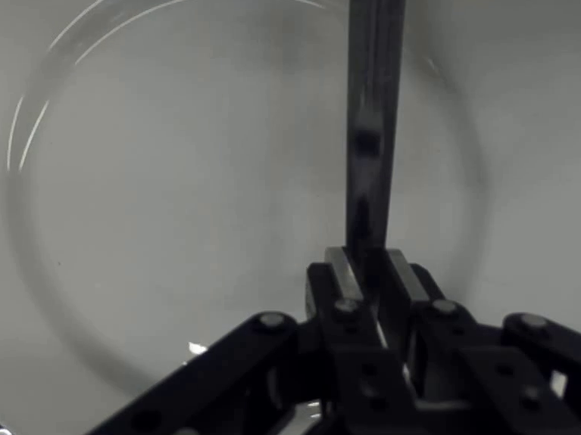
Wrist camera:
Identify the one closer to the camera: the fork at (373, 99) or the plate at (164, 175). fork
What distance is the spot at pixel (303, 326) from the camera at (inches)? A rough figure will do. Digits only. 5
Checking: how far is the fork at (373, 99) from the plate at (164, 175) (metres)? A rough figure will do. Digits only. 0.08
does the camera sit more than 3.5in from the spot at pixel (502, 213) yep
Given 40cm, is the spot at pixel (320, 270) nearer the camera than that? yep
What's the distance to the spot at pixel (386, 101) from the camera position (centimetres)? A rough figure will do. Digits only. 15
